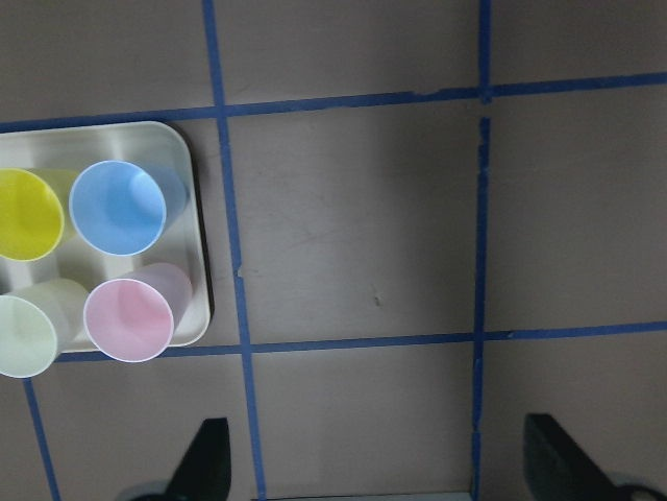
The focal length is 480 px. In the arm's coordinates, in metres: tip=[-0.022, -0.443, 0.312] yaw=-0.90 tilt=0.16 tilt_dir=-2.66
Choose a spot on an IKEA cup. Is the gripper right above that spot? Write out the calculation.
IKEA cup: pixel (136, 310)
Spot straight below the gripper: (358, 227)
Offset right in the picture ≈ -0.202 m
Offset up in the picture ≈ -0.065 m
Picture right, in the arm's axes = (cos(yaw), sin(yaw)) = (cos(-0.90), sin(-0.90)) = (0.622, -0.783)
Picture up, in the arm's axes = (-sin(yaw), cos(yaw)) = (0.783, 0.622)
Move = offset right · picture right + offset up · picture up = -0.202 · (0.622, -0.783) + (-0.065) · (0.783, 0.622) = (-0.177, 0.118) m
Goal = tip + move = (-0.022, -0.443) + (-0.177, 0.118) = (-0.199, -0.325) m
Distance to move = √((-0.177)² + 0.118²) = 0.213 m
Lined up (within 0.02 m)? 0.213 ≥ 0.02, so no
